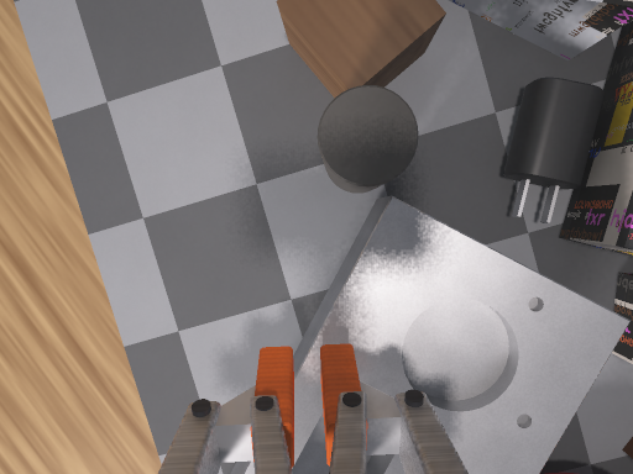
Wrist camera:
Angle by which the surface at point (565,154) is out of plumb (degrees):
90
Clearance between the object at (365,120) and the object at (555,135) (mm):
49
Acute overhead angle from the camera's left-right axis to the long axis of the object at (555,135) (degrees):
78
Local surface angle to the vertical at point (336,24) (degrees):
90
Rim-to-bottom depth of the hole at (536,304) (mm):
4
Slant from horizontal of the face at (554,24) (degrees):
90
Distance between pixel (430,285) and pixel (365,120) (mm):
59
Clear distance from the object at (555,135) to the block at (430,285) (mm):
20
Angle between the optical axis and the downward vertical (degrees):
5
